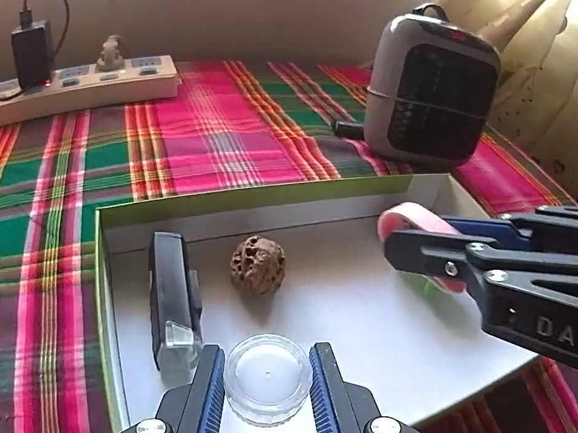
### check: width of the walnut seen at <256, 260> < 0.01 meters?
no

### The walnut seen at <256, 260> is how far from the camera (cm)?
Close to 18.6 centimeters.

